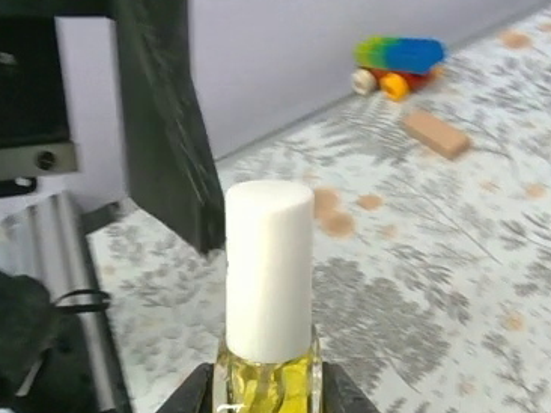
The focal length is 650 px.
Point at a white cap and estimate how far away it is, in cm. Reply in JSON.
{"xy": [268, 204], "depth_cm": 10.6}
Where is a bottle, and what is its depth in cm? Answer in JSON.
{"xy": [268, 351], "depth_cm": 11.7}
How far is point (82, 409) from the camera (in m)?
0.549
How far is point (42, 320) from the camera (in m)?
0.482
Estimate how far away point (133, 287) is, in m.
0.641
